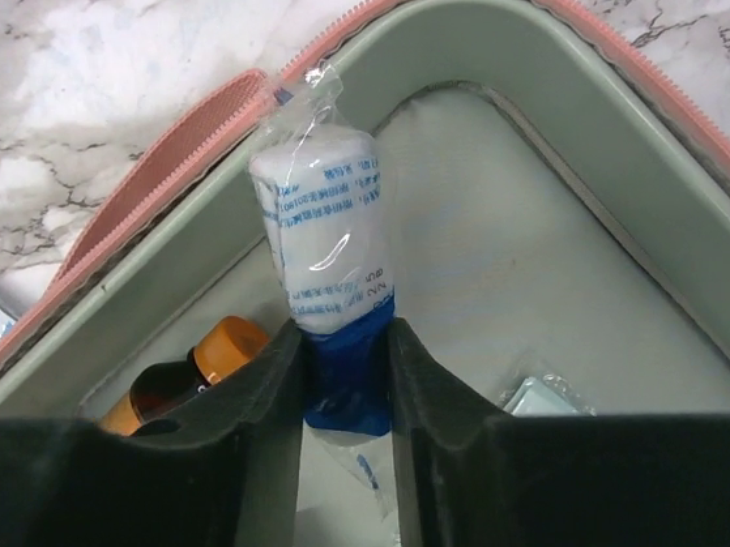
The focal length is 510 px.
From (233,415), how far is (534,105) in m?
0.136

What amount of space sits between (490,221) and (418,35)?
0.080 meters

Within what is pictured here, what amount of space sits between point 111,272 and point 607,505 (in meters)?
0.138

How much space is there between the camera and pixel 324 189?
109 millimetres

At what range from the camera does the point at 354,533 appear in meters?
0.212

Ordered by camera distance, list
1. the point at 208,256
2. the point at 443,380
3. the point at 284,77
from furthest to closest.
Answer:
the point at 208,256
the point at 284,77
the point at 443,380

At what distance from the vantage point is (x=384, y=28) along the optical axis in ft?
0.403

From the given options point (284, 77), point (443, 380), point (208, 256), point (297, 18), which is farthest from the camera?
point (297, 18)

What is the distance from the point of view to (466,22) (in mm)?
132

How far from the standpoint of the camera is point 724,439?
3.3 centimetres

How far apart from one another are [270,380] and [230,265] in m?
0.117

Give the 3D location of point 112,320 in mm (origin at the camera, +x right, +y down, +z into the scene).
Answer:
(-79, 15, 161)

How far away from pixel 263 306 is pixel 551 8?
5.80 inches

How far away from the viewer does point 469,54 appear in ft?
0.508

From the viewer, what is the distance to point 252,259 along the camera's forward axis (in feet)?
0.685

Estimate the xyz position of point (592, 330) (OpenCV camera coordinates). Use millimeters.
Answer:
(85, 22, 191)

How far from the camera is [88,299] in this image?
14.1 cm

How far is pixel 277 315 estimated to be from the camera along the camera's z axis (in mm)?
210

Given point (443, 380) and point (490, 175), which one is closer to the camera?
point (443, 380)

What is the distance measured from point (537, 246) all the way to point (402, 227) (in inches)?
2.02

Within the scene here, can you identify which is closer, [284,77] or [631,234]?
[284,77]

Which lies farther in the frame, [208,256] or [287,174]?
[208,256]

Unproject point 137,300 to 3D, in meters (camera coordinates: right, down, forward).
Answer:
(-0.072, 0.009, 0.163)
